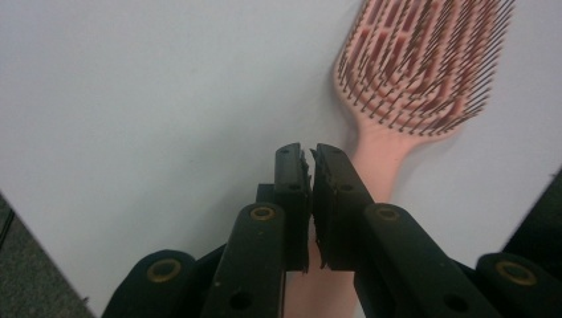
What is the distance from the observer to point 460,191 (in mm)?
143

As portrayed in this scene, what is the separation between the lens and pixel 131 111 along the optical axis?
0.524 feet

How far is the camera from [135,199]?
0.147 metres

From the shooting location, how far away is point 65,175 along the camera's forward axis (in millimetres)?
151

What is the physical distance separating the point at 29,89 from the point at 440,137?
22.4cm

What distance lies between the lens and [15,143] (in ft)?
0.513

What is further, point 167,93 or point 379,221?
point 167,93

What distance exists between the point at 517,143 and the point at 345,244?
0.129m

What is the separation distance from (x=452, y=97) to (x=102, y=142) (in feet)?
0.600

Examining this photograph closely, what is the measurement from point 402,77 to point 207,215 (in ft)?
0.391

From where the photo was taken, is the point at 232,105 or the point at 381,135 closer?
the point at 381,135

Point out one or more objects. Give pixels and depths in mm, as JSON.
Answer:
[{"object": "hairbrush", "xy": [424, 60], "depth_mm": 146}]

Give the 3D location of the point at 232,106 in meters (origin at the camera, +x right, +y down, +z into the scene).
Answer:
(-0.027, -0.029, 0.159)

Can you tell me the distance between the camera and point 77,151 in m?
0.154

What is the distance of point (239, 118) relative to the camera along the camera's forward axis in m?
0.157

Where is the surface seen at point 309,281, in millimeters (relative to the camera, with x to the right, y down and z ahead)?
(9, 40, 95)

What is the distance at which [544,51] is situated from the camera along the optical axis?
0.162 meters

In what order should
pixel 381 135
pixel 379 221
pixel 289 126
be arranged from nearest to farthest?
pixel 379 221
pixel 381 135
pixel 289 126
